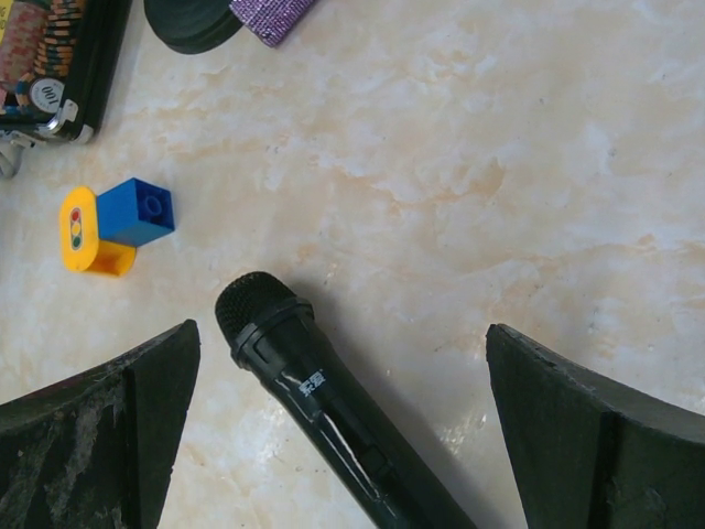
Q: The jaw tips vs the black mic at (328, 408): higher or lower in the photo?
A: The jaw tips are higher in the photo.
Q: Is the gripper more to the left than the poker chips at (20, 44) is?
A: no
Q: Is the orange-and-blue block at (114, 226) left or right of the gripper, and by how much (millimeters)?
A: From here, 156 mm to the left.
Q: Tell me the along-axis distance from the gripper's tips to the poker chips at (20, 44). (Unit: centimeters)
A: Close to 30 cm.
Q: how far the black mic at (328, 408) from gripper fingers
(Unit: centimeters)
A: 9 cm from the fingertips.
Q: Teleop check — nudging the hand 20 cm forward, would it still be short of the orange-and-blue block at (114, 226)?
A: no
